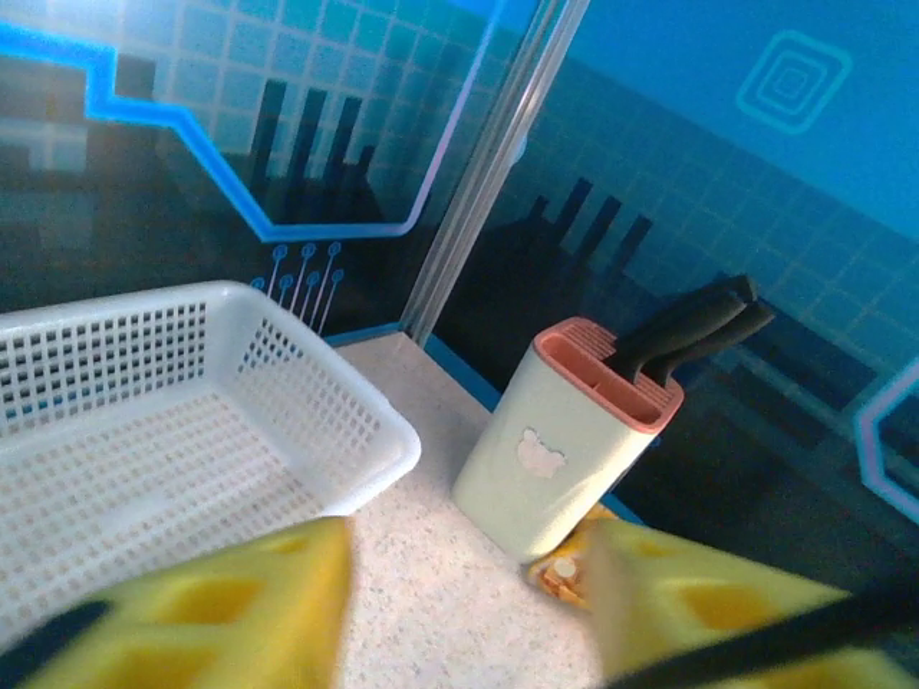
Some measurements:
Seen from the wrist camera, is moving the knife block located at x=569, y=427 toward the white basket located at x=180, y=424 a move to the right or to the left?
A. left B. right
A
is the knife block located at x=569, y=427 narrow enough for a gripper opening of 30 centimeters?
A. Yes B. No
A
